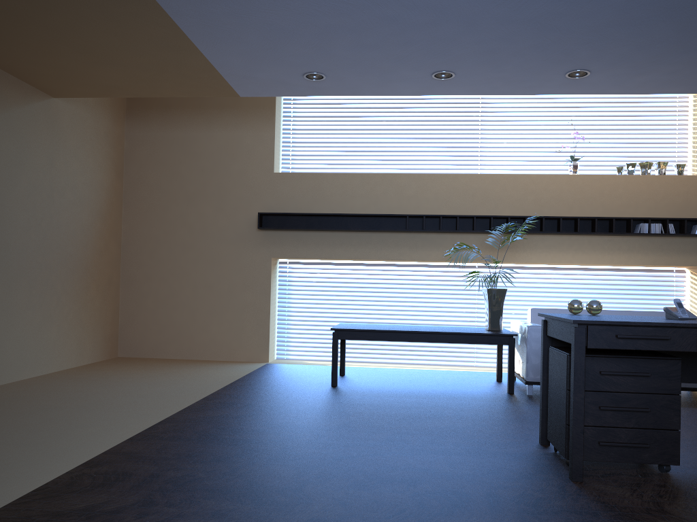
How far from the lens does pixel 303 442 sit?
13.1 feet

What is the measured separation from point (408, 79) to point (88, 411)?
4.07 metres

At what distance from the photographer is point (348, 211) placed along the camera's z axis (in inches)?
313

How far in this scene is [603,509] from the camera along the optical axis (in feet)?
9.52

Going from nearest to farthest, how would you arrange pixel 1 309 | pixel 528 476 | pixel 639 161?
pixel 528 476 < pixel 1 309 < pixel 639 161

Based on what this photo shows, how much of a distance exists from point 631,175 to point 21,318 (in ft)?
23.8

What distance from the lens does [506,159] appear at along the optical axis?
812 cm

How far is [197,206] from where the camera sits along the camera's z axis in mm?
8149

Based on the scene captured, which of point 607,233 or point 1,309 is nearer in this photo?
point 1,309

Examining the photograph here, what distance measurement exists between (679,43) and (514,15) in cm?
147

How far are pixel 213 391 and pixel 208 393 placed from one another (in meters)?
0.15

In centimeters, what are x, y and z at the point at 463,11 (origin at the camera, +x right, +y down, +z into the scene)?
(82, -189, 431)

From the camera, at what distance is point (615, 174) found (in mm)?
7962

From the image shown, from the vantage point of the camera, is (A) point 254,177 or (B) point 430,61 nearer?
(B) point 430,61

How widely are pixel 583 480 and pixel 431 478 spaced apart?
0.84 metres

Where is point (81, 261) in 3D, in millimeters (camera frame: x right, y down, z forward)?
(-3206, -187, 7242)

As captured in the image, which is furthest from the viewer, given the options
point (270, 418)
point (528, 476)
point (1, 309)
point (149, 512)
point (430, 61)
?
point (1, 309)

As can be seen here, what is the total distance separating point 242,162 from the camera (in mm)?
8101

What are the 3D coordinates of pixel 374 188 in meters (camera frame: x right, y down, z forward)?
(0.34, -1.16, 7.92)

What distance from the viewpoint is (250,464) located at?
137 inches

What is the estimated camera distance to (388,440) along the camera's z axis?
13.5 ft

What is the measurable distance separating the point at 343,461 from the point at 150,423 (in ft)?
5.39

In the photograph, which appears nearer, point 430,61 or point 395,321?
point 430,61
